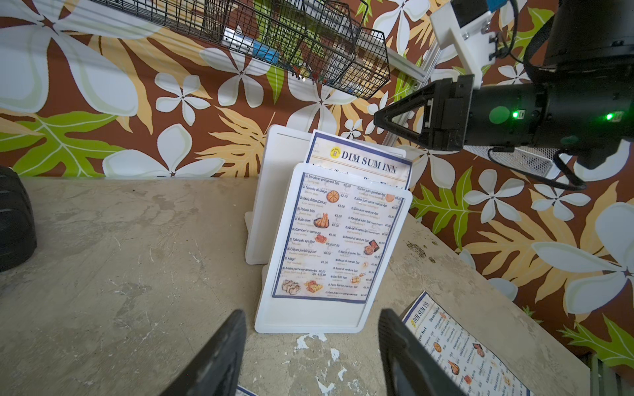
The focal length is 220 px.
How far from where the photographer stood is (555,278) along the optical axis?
557 mm

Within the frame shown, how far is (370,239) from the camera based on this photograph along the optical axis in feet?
0.95

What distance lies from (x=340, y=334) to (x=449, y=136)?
0.965 ft

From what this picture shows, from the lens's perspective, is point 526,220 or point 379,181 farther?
point 526,220

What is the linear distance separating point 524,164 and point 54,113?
95.4 centimetres

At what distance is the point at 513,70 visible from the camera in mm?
601

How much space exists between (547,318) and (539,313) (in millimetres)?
17

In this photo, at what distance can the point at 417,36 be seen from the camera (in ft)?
2.24

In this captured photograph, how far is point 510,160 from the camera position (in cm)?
56.1

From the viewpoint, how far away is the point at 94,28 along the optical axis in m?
0.33

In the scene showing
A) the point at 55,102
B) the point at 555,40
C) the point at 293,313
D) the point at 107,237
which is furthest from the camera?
the point at 55,102

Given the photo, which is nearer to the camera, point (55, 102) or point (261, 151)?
point (55, 102)

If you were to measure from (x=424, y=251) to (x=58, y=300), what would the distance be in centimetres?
69.5

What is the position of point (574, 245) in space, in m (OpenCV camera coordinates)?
(0.619, 0.111, 0.529)

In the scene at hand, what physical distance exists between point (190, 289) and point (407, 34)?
2.644ft

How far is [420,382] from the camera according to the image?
61mm

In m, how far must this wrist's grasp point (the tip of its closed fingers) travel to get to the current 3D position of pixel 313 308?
0.23

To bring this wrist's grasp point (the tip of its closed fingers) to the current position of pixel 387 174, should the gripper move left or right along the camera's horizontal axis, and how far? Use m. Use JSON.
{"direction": "right", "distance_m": 0.089}

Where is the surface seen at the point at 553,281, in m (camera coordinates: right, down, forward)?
(0.603, 0.205, 0.560)

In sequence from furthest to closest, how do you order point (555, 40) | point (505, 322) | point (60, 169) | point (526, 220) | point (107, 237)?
point (526, 220), point (505, 322), point (60, 169), point (107, 237), point (555, 40)

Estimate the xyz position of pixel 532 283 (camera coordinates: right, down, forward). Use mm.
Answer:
(579, 219, 591)

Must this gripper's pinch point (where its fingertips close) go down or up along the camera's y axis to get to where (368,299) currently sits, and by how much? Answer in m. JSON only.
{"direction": "down", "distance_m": 0.091}

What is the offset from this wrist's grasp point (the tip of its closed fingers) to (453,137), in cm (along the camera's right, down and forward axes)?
(13.4, -10.4, 12.0)

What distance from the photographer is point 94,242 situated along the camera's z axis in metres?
0.31

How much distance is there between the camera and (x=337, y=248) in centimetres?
28.7

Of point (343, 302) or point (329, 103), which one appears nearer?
point (343, 302)

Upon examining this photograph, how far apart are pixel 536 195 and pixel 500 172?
3.76 inches
